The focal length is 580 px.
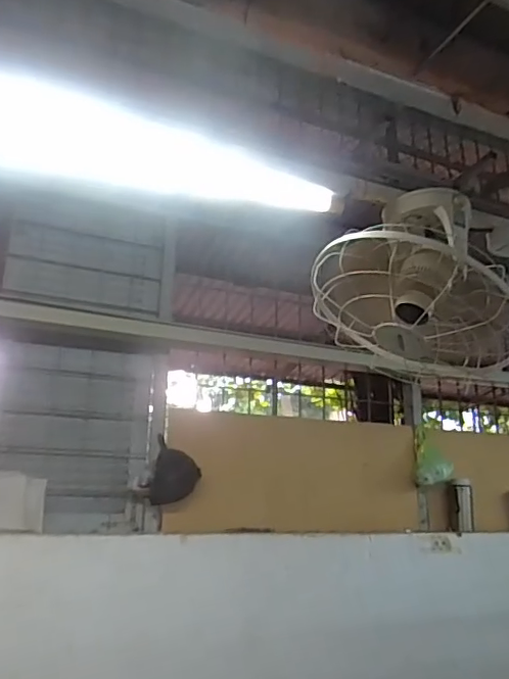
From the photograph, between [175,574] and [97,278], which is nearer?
[175,574]

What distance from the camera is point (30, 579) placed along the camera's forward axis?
1.793 m

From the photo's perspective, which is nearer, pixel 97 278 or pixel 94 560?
pixel 94 560

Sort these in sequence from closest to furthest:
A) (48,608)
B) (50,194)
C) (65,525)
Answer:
(48,608), (65,525), (50,194)

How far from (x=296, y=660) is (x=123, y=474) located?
3.074 ft

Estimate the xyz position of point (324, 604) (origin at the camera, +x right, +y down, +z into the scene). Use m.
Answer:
(0.269, 1.013, 2.156)

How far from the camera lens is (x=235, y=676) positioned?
6.642 ft

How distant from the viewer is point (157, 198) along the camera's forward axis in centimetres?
233.8

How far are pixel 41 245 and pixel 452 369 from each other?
1.642m

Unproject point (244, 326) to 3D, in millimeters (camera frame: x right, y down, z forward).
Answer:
(-36, -55, 2422)

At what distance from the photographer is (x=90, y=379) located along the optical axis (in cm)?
216.2

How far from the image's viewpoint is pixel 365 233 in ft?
3.659

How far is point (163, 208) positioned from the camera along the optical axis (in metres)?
2.347

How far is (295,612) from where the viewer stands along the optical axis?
7.022 ft

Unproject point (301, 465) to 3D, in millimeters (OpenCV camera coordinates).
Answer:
(189, 502, 2280)

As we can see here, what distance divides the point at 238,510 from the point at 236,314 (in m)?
0.786

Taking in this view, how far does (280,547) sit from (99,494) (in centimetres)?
69.6

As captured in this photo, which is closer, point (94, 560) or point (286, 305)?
point (94, 560)

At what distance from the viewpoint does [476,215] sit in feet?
4.335

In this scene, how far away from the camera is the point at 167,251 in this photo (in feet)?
7.757

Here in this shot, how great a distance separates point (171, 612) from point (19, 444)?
0.781m

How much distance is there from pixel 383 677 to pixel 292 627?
0.379 m

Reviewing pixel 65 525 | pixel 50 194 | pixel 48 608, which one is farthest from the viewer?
pixel 50 194
